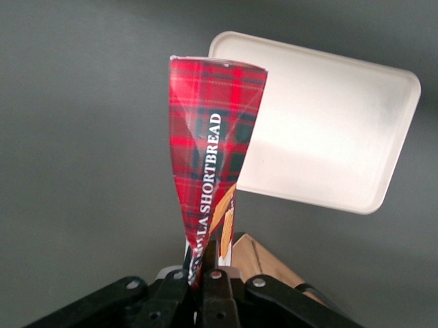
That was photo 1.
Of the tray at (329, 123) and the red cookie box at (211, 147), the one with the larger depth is the tray.
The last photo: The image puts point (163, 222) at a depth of 20.5 inches.
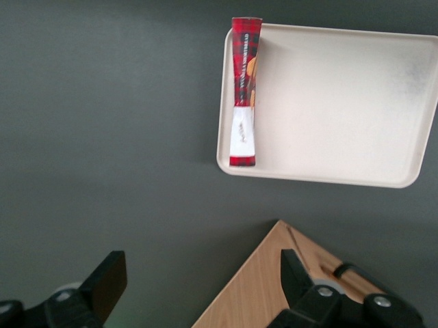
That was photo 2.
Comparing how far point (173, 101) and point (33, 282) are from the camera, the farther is point (33, 282).
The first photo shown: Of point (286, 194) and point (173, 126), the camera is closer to point (173, 126).
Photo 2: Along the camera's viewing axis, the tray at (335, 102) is 18.7 inches out.
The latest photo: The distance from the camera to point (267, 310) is 14.9 inches.
